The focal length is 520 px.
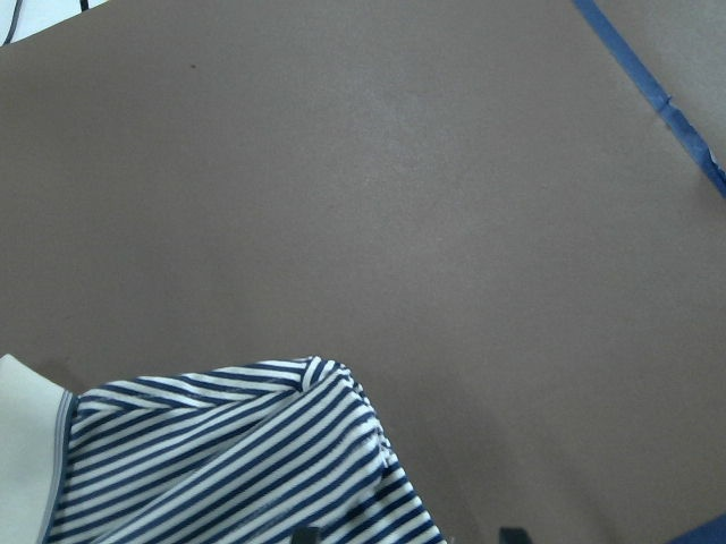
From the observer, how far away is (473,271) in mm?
251

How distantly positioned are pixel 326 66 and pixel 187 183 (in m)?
0.103

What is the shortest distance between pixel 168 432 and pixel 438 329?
0.131m

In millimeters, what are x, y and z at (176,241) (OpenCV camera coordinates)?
(-97, -15, 272)

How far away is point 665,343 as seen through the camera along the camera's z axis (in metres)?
0.231

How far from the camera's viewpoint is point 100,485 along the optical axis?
0.767ft

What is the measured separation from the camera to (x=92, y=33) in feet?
1.077

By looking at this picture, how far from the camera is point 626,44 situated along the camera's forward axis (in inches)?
11.11

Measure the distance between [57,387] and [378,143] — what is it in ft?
0.653

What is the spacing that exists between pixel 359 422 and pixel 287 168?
0.458 feet

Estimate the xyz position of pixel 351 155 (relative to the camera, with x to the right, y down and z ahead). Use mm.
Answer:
(-7, -61, 279)

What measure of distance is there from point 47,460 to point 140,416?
4.9cm

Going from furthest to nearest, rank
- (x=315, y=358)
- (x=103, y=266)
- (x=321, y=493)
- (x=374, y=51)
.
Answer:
(x=374, y=51), (x=103, y=266), (x=315, y=358), (x=321, y=493)

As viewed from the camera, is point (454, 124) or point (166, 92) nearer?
point (454, 124)

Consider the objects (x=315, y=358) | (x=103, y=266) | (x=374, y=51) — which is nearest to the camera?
(x=315, y=358)

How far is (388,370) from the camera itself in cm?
23.9

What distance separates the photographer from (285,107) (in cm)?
29.4

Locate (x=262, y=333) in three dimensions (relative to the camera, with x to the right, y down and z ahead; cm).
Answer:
(-4.9, 3.0, 25.1)

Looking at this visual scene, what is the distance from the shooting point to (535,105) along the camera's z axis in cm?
27.7

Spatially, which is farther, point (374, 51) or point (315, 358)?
point (374, 51)

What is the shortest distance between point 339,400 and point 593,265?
0.133 meters

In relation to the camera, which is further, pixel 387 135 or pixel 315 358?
pixel 387 135

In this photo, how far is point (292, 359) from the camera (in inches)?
9.65
